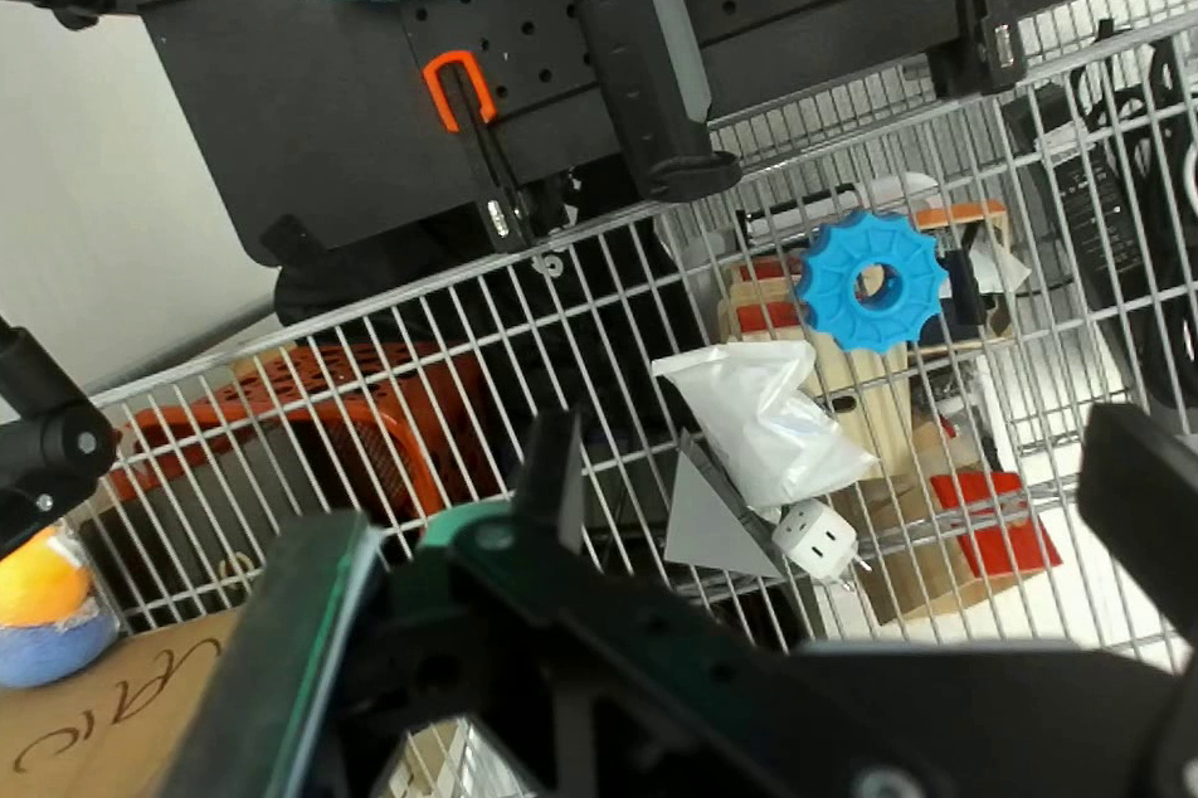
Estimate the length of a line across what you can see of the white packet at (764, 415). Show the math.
Actual size ≈ 11.3 cm
Opposite edges: (723, 344), (812, 497)
Size in pixels = √((812 − 723)² + (497 − 344)²) = 177 px
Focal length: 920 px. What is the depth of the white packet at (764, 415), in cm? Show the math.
Distance from the camera = focal length × actual size / size in pixels = 920 × 11.3 / 177 = 58.7 cm
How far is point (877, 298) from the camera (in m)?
0.543
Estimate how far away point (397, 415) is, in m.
0.787
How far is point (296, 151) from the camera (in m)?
0.560
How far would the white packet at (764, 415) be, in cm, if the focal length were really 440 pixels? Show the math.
Distance from the camera = focal length × actual size / size in pixels = 440 × 11.3 / 177 = 28.1 cm
